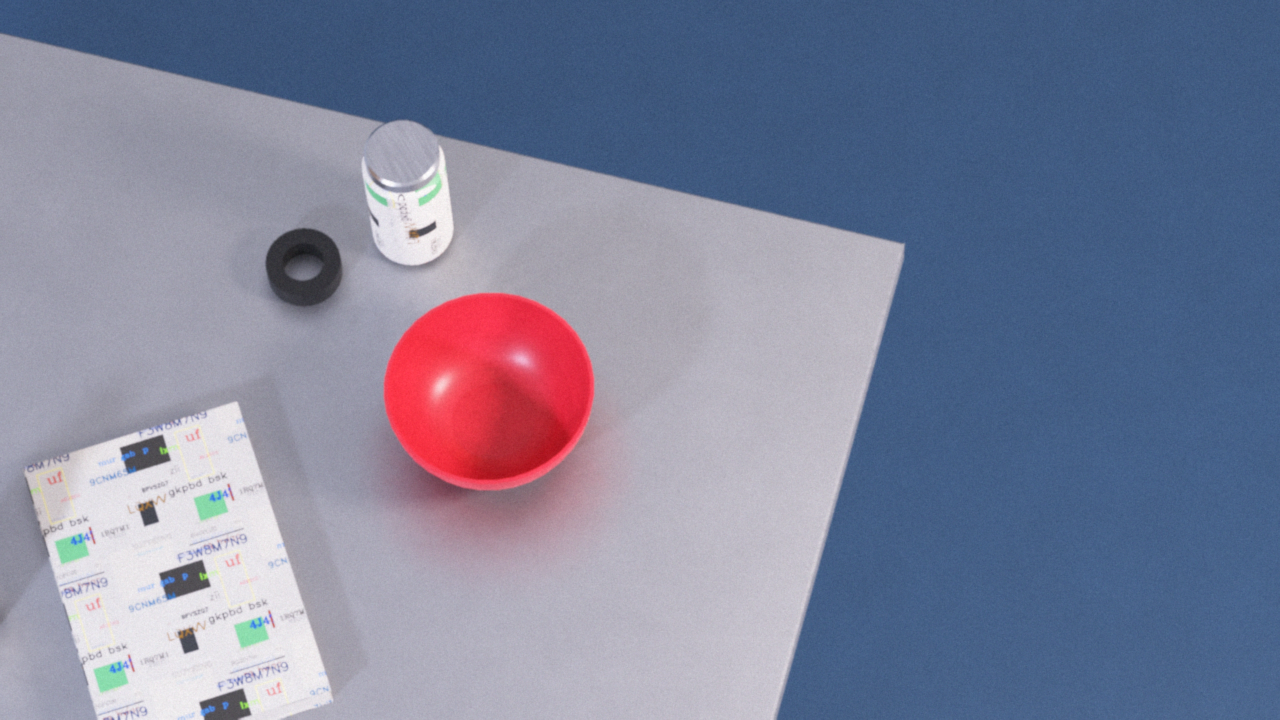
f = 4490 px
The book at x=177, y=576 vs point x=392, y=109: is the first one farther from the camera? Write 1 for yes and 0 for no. 0
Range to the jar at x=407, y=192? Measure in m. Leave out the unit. 3.35
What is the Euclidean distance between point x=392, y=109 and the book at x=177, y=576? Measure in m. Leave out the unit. 1.27
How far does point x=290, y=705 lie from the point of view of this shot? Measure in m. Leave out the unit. 3.29
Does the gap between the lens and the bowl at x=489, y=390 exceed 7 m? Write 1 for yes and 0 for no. 0
